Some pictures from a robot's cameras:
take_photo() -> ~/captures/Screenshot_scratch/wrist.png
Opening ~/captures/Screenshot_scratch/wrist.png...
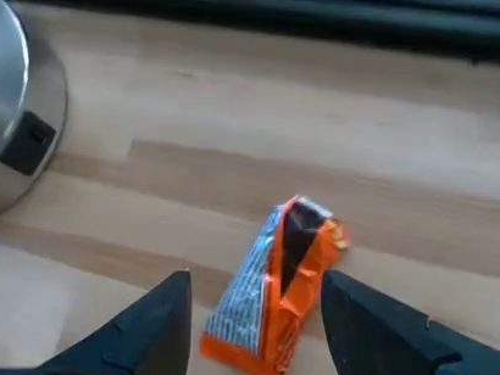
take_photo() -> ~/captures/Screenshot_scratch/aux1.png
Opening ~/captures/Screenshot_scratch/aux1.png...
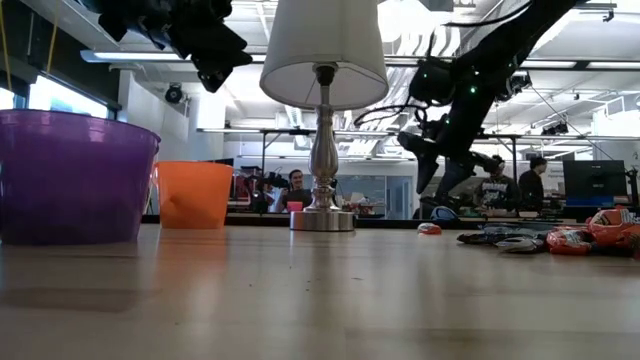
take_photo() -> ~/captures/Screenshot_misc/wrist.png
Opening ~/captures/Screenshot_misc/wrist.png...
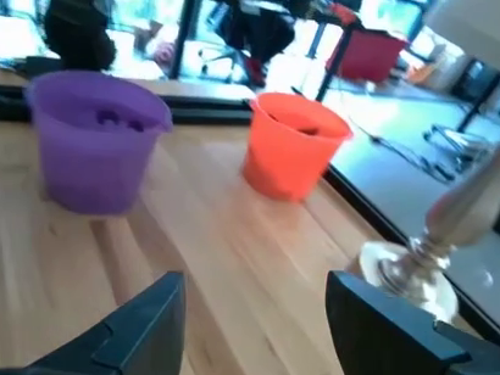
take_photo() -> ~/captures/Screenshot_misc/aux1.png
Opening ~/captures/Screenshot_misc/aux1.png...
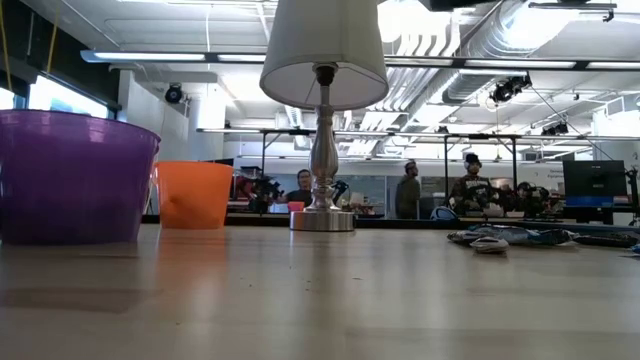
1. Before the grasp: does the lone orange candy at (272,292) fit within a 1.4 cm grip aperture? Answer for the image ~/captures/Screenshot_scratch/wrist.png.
No.
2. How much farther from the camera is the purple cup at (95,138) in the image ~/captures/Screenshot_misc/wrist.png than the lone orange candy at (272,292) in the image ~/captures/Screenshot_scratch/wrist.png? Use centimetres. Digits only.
22.0
